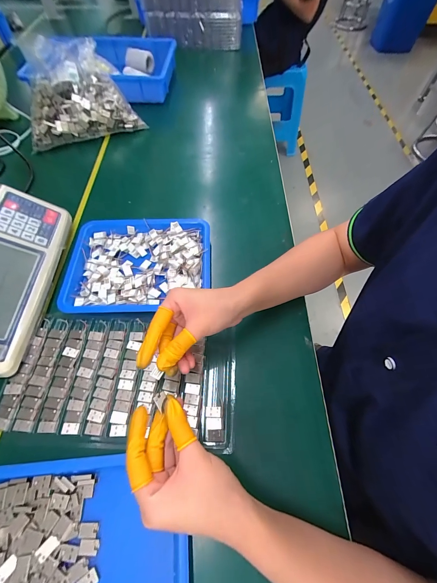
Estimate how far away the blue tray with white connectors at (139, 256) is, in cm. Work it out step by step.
Opposite edges: (68, 266), (211, 266)
Real span ≈ 22.7 cm
Span in the image = 211 - 68 = 143 px
Focal length ≈ 250 px
Distance = focal length × real span / span in the image = 250 × 22.7 / 143 = 39.7 cm
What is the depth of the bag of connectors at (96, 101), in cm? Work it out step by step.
Opposite edges: (30, 123), (146, 124)
Real span ≈ 27.4 cm
Span in the image = √((146 - 30)² + (124 - 123)²) = 116 px
Distance = focal length × real span / span in the image = 250 × 27.4 / 116 = 59.1 cm
